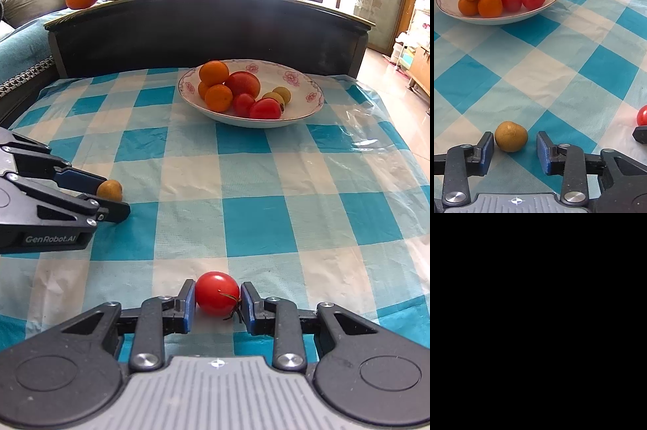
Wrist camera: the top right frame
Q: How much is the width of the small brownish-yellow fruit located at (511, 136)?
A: 25mm
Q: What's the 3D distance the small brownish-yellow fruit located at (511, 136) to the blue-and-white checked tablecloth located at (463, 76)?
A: 92mm
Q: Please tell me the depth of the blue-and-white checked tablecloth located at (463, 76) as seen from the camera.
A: 202mm
